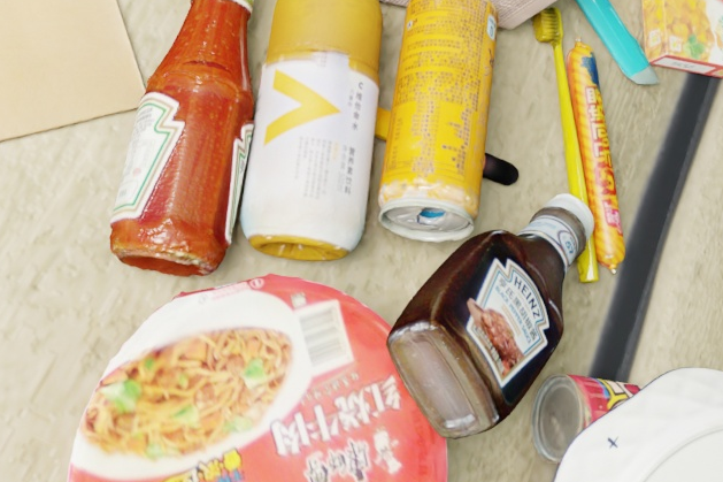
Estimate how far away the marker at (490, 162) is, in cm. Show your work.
Opposite edges: (376, 121), (516, 182)
Actual span across the line of sight: about 9.6 cm
Span in pixels = sqrt((516 - 376)^2 + (182 - 121)^2) = 153 px
Focal length: about 1050 px
Distance = focal length * actual span / span in pixels = 1050 * 9.6 / 153 = 65.9 cm
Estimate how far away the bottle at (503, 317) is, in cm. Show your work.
Opposite edges: (586, 205), (421, 411)
Actual span across the line of sight: about 15.1 cm
Span in pixels = sqrt((586 - 421)^2 + (411 - 205)^2) = 264 px
Distance = focal length * actual span / span in pixels = 1050 * 15.1 / 264 = 60.1 cm
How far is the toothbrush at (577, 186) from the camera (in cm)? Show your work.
Opposite edges: (544, 10), (594, 282)
Actual span across the line of sight: about 18.7 cm
Span in pixels = sqrt((594 - 544)^2 + (282 - 10)^2) = 277 px
Distance = focal length * actual span / span in pixels = 1050 * 18.7 / 277 = 70.9 cm
